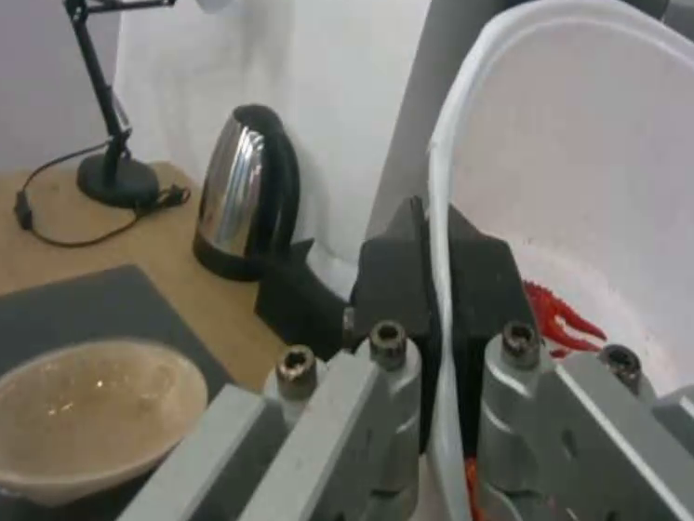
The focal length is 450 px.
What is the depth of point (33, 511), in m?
0.446
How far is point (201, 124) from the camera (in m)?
1.059
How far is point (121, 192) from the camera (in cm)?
87.5
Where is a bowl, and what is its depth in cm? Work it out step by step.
Pixel: (85, 417)
Opposite edges: (57, 350), (106, 488)
Size in the image = √((106 − 57)² + (488 − 350)²) = 146 px
Physical size ≈ 15.2 cm
Distance from the camera = focal length × physical size / size in the image = 450 × 15.2 / 146 = 46.8 cm
